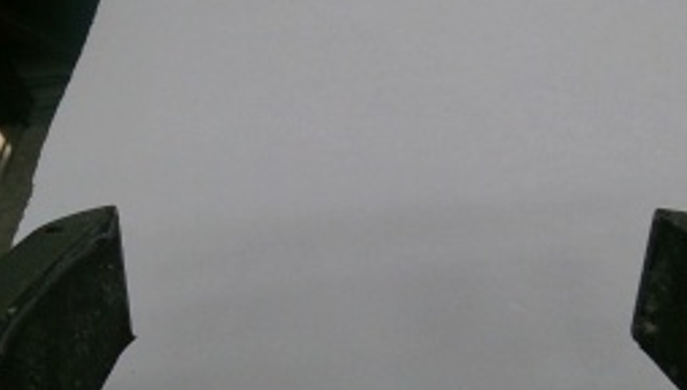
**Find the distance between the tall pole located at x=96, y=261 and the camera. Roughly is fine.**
I can't spot any tall pole.

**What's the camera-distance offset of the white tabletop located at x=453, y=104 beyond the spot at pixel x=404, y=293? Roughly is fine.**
2 inches

